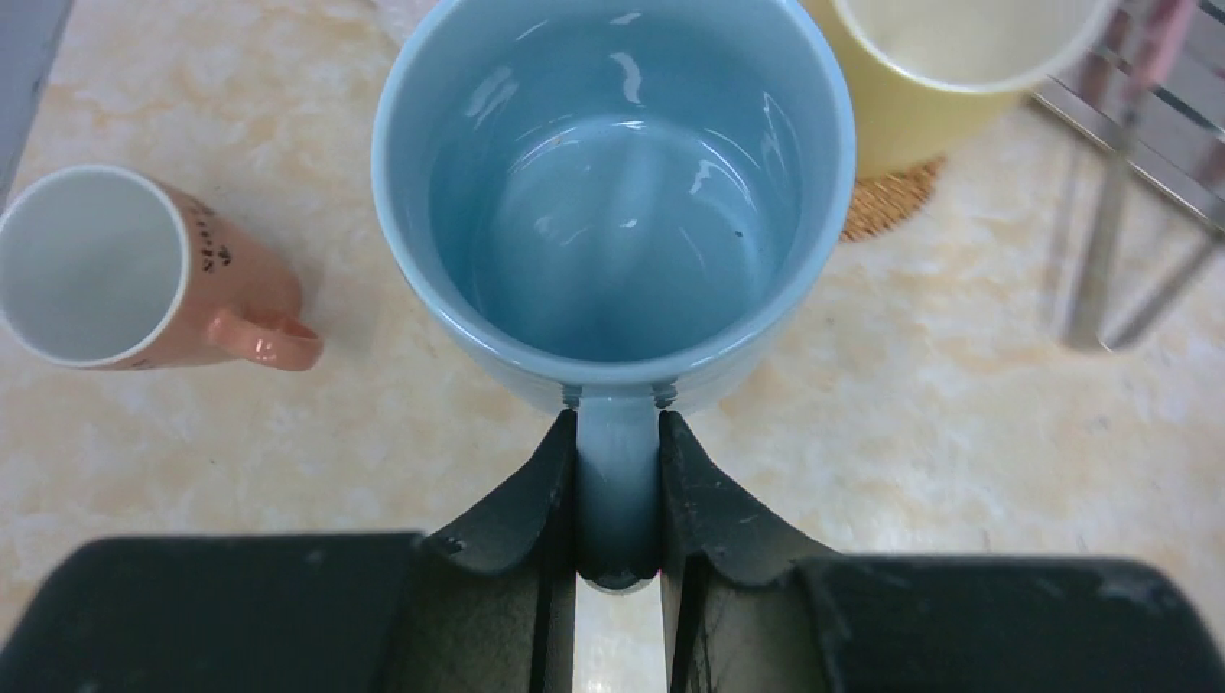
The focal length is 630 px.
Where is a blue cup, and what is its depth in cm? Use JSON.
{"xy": [614, 158], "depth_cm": 16.3}
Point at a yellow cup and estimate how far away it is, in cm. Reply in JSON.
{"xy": [942, 58], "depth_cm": 25.0}
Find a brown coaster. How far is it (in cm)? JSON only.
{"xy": [890, 195], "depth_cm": 27.3}
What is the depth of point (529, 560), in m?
0.068
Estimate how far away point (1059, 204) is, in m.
0.274
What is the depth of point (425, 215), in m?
0.127
